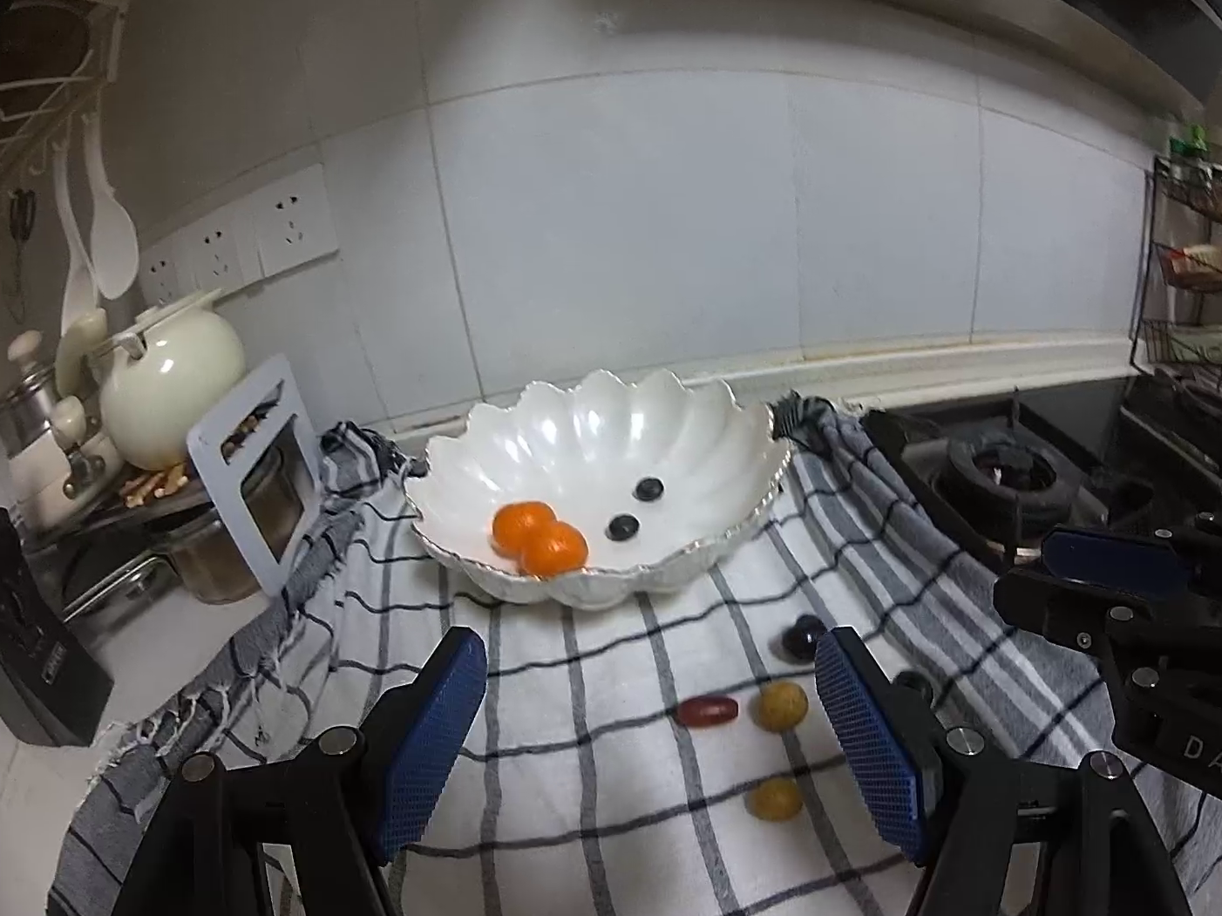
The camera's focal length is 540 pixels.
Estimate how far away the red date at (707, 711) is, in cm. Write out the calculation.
Actual size ~ 3.4 cm
Edges: (674, 714), (739, 709)
Size in pixels = sqrt((739 - 674)**2 + (714 - 709)**2) = 65 px
Distance from the camera = focal length * actual size / size in pixels = 540 * 3.4 / 65 = 28.2 cm
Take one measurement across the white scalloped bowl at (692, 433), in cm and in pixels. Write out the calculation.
Actual size ~ 26.1 cm
Edges: (415, 525), (788, 454)
Size in pixels = sqrt((788 - 415)**2 + (525 - 454)**2) = 380 px
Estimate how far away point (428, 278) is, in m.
0.435
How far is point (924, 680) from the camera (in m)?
0.244
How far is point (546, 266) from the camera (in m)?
0.454
